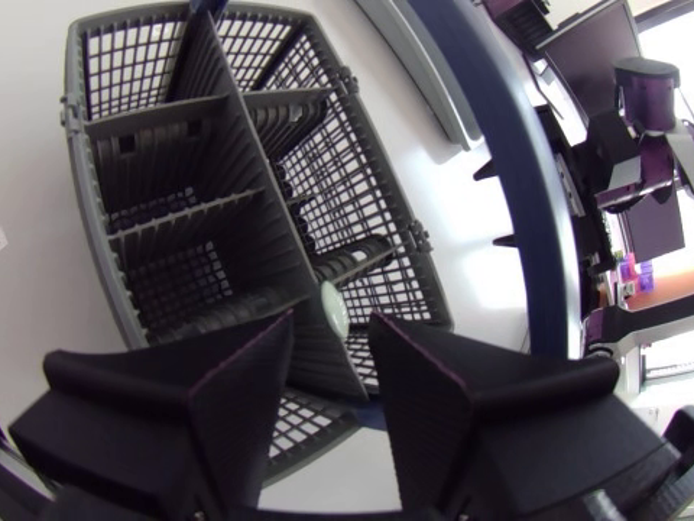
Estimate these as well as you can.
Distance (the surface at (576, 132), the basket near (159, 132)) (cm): 193.0
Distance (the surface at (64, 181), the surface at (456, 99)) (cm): 52.0
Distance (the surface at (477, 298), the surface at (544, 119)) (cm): 24.7
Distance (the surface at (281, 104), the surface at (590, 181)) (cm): 24.5
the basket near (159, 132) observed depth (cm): 13.3
